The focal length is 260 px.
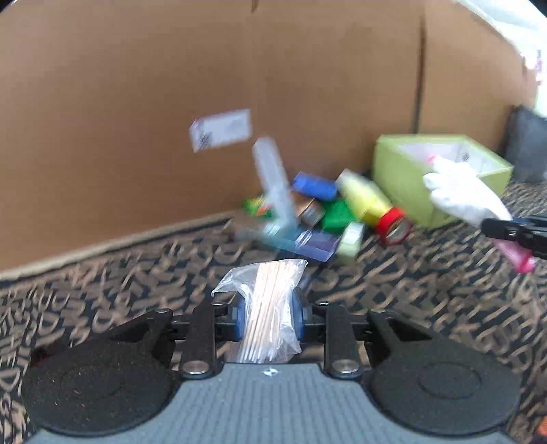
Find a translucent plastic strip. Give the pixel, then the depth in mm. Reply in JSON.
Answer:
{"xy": [275, 184], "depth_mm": 337}

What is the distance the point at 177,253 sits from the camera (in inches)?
12.06

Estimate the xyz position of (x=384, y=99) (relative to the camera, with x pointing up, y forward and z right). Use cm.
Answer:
(23.3, 37.0, 20.3)

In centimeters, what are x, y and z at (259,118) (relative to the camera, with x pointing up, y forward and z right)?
(15.4, 32.1, -1.4)

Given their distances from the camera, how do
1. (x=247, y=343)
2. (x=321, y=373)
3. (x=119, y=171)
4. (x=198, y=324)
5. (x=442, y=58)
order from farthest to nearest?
(x=442, y=58) > (x=119, y=171) > (x=247, y=343) > (x=198, y=324) > (x=321, y=373)

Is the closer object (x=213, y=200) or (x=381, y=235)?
(x=381, y=235)

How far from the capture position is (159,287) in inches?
10.23

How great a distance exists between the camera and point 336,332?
77mm

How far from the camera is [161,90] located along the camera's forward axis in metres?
0.26

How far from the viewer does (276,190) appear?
337mm

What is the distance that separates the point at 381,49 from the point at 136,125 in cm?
39.6

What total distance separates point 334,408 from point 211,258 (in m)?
0.27

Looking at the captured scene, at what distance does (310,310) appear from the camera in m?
0.10

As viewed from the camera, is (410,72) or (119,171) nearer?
(119,171)

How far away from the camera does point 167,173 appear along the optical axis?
31.9cm

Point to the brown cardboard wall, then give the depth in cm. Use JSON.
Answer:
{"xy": [136, 119], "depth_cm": 26.6}

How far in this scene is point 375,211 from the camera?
0.30 meters

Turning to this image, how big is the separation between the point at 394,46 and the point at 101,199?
0.54 metres

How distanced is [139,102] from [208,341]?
30.3cm
